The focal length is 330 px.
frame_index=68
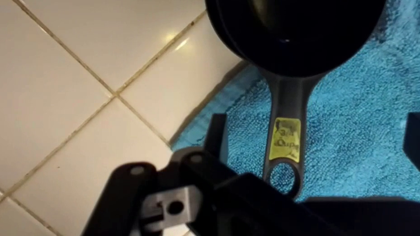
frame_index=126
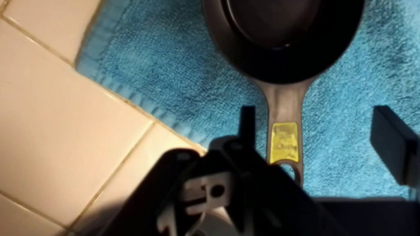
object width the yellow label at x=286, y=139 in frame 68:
0.7 inches
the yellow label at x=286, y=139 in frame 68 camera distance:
7.7 inches
